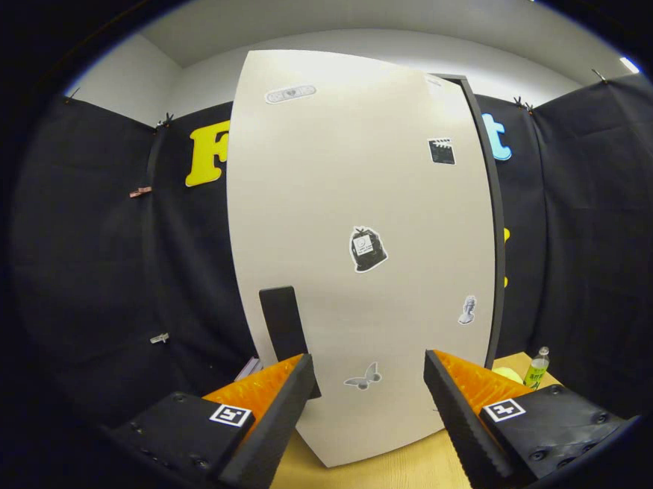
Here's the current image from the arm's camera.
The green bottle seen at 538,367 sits 36 cm from the camera.
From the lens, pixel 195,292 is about 78 cm away.
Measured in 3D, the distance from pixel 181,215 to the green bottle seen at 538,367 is 127 cm.
